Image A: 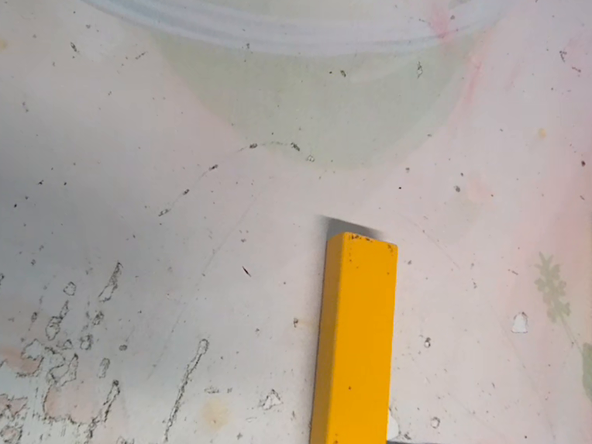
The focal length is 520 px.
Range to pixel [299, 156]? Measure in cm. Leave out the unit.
24.8
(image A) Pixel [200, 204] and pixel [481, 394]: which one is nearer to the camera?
pixel [200, 204]
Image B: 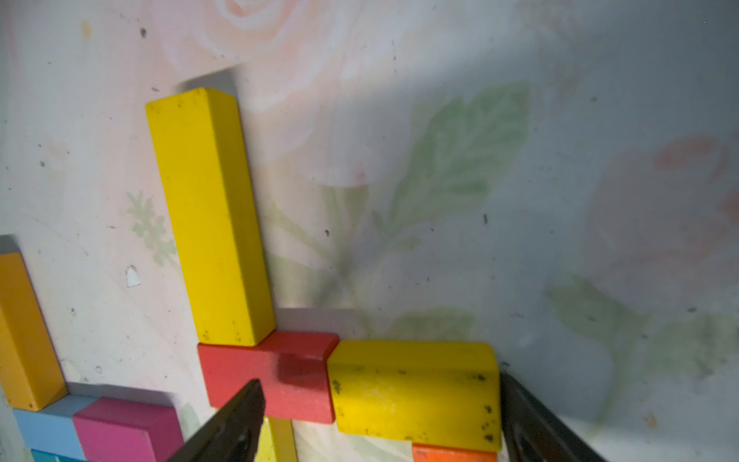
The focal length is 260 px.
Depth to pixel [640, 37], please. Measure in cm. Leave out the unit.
6.8
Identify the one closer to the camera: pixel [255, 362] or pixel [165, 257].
pixel [255, 362]
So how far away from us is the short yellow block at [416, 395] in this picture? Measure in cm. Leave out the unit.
8.9
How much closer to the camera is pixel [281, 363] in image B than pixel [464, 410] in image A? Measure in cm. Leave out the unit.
15.6
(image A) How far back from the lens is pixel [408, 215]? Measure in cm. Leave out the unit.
26.7
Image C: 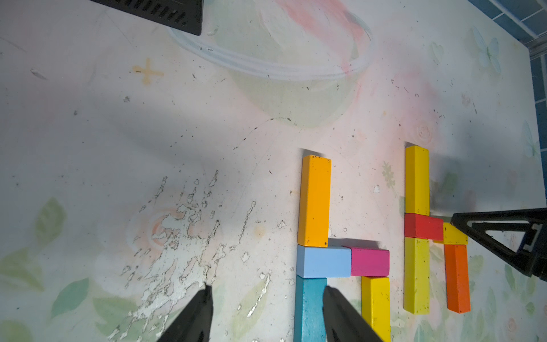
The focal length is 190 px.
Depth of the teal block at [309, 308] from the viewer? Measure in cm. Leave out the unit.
19.0
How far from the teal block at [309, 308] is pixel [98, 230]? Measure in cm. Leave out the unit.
19.5
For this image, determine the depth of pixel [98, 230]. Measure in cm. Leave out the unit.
14.8
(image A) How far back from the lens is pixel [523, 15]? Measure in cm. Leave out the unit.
33.1
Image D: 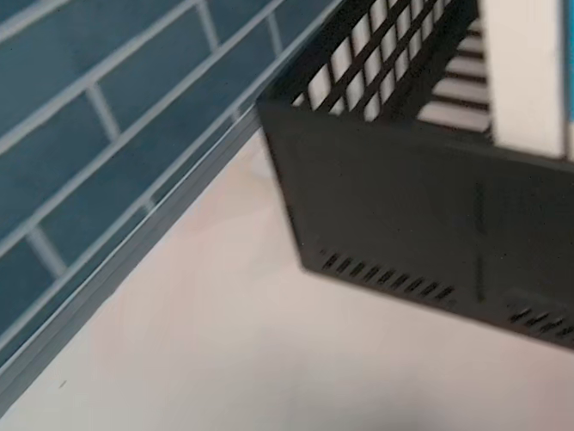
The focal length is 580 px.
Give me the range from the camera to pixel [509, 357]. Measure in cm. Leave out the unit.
21.8
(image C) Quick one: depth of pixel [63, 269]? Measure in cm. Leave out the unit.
13.9
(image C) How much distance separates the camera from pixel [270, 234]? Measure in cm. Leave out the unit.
19.6
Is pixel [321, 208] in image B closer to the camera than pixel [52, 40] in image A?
yes
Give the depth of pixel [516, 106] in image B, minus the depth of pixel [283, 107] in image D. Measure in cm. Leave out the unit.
-12.4
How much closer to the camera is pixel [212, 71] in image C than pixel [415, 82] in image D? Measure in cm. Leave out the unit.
13.1
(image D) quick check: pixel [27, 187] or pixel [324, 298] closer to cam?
pixel [324, 298]
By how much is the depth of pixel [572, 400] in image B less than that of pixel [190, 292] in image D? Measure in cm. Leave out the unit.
19.1
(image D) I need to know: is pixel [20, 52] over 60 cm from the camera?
no
